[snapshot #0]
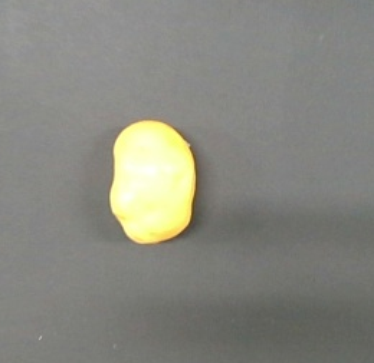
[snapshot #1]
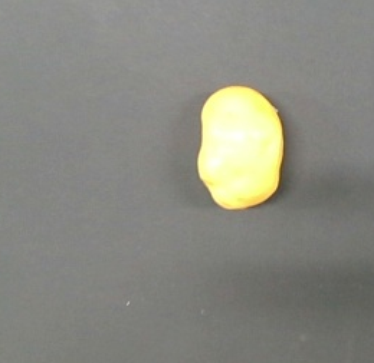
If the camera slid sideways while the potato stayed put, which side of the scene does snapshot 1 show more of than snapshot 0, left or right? Left
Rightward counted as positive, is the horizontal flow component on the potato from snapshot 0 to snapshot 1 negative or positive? Positive
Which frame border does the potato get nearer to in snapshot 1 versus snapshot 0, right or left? Right
